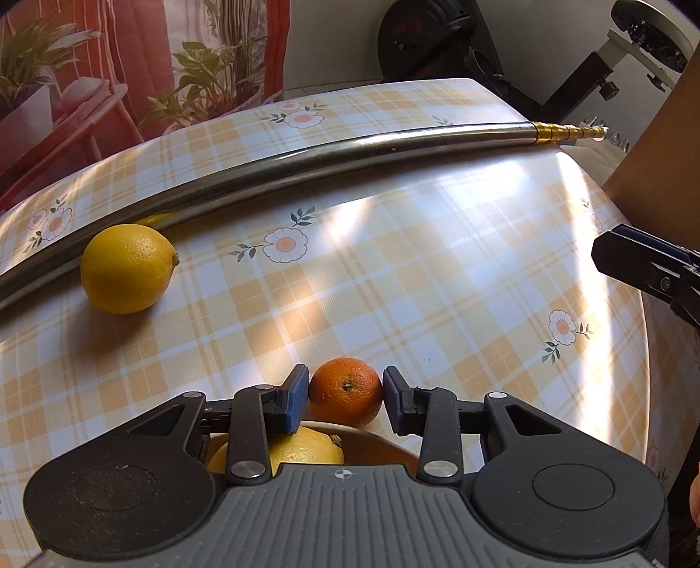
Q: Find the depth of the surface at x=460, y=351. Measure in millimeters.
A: Approximately 197 millimeters.
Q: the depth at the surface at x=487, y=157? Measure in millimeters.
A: Approximately 300 millimeters.
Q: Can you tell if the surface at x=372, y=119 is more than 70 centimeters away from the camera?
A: No.
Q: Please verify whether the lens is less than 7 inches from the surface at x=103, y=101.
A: No.
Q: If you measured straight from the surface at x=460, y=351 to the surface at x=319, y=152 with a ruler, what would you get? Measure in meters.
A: Approximately 0.174 meters.
